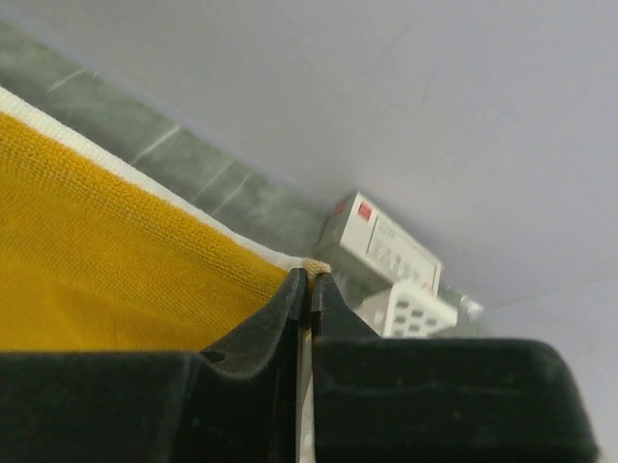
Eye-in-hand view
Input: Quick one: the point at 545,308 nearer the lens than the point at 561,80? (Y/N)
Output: N
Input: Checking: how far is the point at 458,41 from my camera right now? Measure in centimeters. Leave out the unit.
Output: 23.0
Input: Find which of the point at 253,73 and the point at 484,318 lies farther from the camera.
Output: point at 484,318
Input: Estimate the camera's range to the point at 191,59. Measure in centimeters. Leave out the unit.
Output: 27.4
